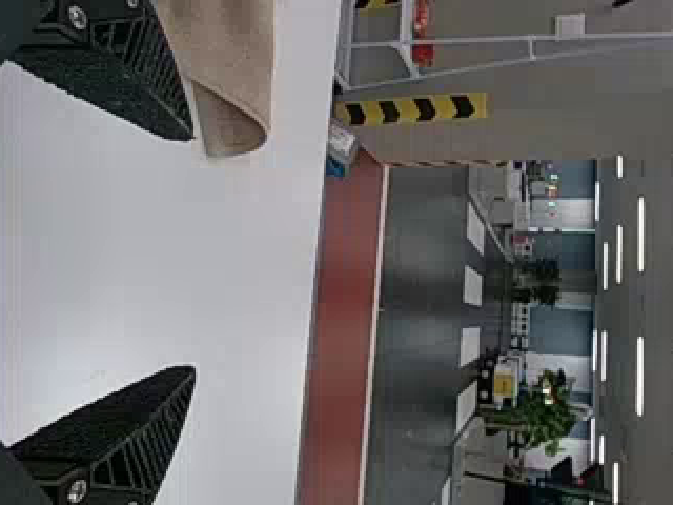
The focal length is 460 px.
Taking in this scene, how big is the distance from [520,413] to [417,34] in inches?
303.81

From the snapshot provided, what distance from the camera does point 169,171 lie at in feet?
1.23

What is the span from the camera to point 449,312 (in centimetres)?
560.2

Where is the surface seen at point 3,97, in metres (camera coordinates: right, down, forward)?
(-0.184, -0.086, 0.267)

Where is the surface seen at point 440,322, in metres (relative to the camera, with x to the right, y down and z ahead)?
(1.203, 0.811, 5.180)

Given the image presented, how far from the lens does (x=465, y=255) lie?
21.580ft

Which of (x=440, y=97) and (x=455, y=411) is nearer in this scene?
(x=440, y=97)

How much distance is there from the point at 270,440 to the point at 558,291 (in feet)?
41.70

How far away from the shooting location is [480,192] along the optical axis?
22.987ft

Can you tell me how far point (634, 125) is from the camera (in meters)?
2.11

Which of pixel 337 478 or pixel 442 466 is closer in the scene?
pixel 337 478

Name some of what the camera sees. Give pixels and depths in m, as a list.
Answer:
- towel [226, 85]: 0.396 m

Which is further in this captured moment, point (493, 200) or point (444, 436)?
point (493, 200)

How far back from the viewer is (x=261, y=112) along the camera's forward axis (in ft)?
1.39

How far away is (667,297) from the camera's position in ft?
19.28

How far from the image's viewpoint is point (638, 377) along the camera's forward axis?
7.32 m

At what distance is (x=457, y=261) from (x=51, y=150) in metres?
5.98

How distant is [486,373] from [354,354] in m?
6.51
